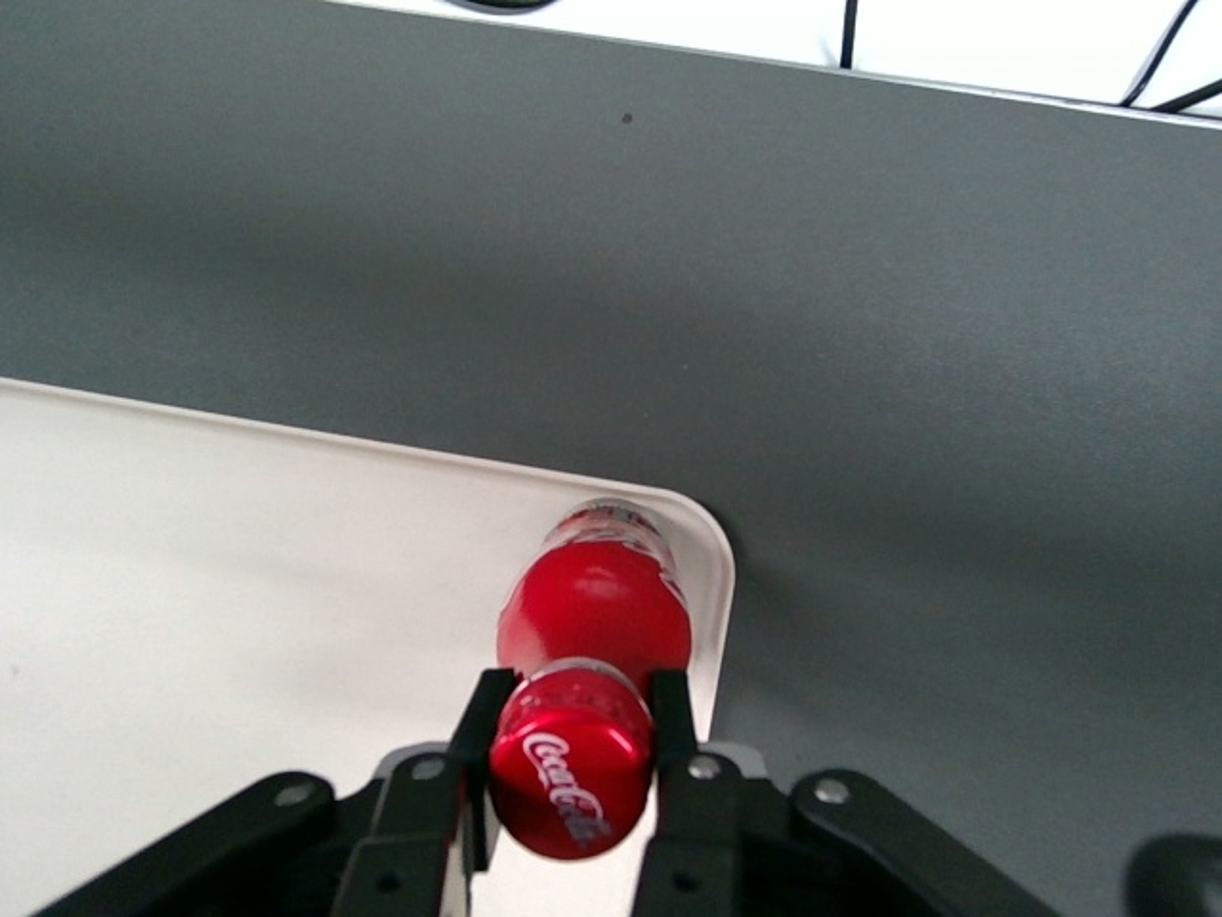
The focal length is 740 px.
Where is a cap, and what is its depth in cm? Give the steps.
Location: (569, 763)
Edges: (571, 660), (571, 858)
Span in the image = 858 − 660 = 198 px
Actual span ≈ 3.2 cm
Distance from the camera = focal length × actual span ÷ span in the image = 740 × 3.2 ÷ 198 = 12.0 cm
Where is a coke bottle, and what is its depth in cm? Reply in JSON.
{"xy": [596, 612], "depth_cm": 16.4}
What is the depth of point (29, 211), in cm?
32.7
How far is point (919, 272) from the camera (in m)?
0.305
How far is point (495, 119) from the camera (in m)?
0.316
